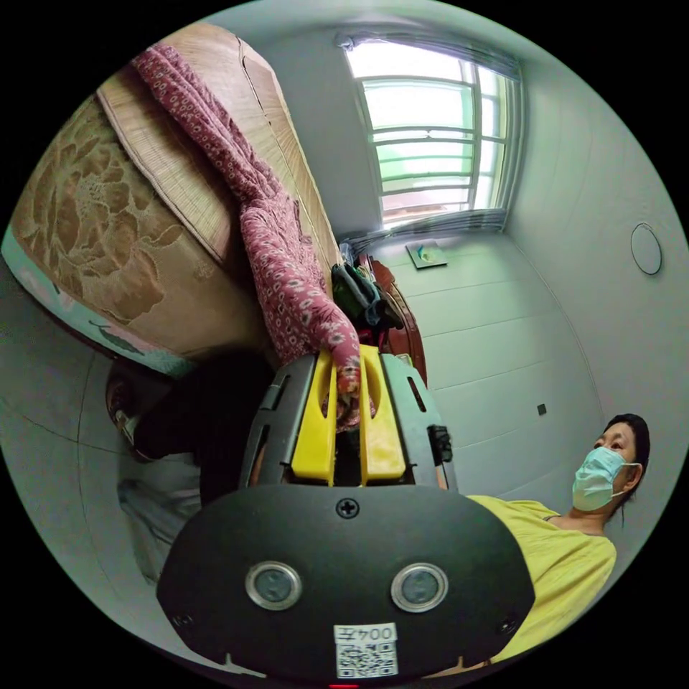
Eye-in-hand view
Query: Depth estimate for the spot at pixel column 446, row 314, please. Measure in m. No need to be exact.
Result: 2.20 m
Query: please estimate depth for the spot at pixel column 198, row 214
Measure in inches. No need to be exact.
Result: 9 in
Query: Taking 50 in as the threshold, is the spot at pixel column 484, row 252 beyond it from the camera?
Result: yes
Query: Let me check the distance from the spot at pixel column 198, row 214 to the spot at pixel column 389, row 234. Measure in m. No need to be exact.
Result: 2.93 m
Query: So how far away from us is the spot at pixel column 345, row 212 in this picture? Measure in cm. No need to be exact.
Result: 229 cm
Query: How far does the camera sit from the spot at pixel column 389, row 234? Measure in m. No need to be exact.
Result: 2.60 m
